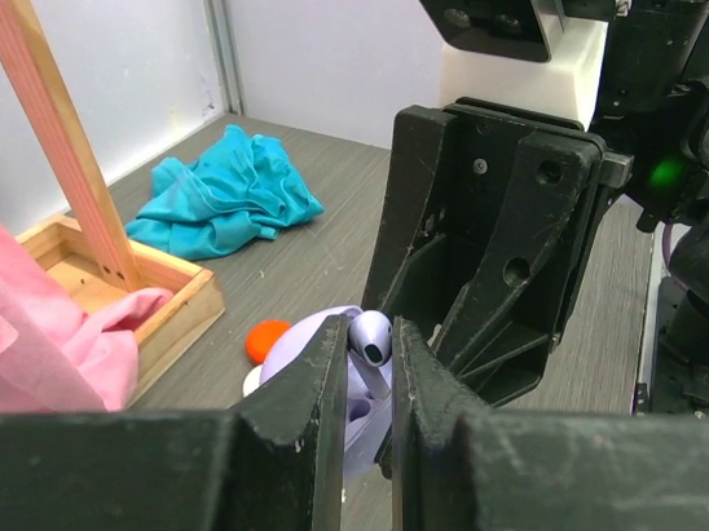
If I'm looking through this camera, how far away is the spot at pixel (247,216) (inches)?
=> It's about 23.2 in away.
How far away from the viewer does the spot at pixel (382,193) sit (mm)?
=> 697 mm or so.
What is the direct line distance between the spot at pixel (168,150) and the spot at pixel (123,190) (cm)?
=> approx 13.0 cm
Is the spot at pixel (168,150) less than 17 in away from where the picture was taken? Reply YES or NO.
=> NO.
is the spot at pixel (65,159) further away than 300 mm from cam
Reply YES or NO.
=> YES.
